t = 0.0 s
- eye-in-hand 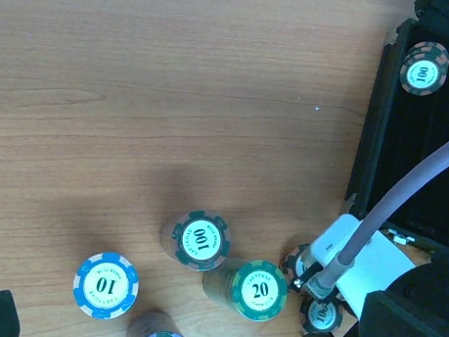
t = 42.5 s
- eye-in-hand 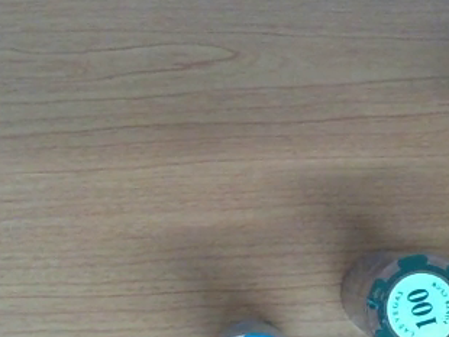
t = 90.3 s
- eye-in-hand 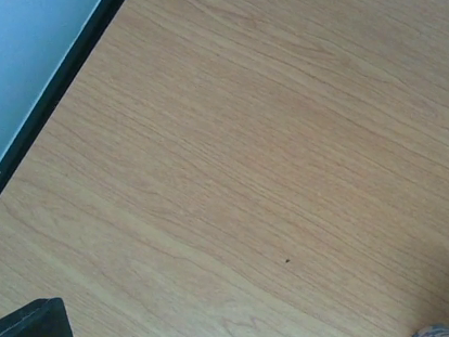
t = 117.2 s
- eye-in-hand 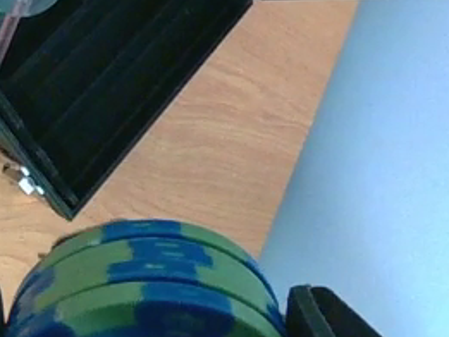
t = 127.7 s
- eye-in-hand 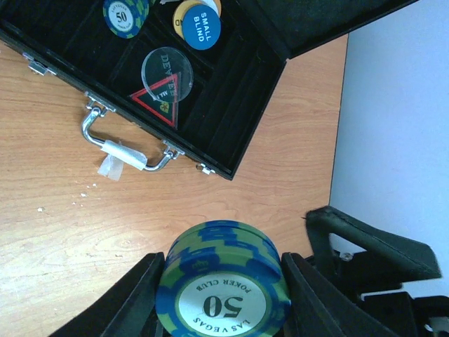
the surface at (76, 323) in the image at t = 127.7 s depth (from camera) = 2.0 in
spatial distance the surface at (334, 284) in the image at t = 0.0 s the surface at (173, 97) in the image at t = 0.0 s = 7.9 in
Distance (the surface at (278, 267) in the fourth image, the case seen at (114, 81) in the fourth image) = 16.3 in
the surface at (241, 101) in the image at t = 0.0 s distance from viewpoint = 13.9 in
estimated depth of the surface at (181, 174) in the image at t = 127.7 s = 14.6 in
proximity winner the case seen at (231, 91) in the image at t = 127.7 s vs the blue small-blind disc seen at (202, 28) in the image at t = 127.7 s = The blue small-blind disc
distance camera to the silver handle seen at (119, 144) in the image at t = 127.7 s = 12.0 in
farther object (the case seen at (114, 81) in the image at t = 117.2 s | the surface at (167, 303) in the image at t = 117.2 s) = The case seen at (114, 81) in the image at t = 117.2 s
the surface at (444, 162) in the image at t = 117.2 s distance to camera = 27.4 in
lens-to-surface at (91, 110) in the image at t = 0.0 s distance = 12.3 in
